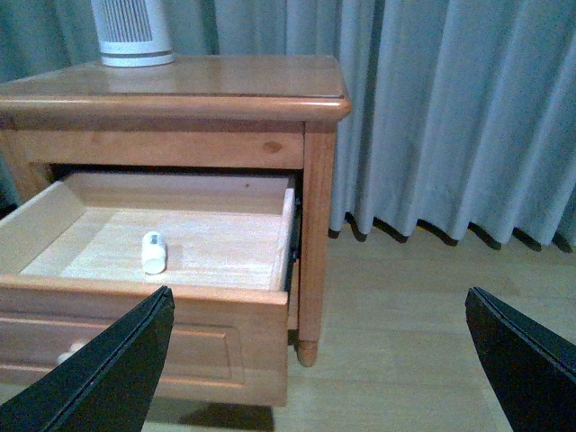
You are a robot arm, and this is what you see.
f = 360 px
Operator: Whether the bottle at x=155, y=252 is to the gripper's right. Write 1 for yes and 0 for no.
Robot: 0
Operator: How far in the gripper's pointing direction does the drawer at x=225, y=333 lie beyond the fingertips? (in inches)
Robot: 5.5 inches
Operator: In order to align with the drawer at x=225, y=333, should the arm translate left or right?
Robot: left
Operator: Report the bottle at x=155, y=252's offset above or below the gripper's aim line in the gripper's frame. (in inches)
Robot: down by 6.4 inches
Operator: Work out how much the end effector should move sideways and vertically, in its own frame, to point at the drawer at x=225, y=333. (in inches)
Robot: left by 2.4 inches, down by 6.5 inches
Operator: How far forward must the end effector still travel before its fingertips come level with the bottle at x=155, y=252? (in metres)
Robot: 0.252 metres
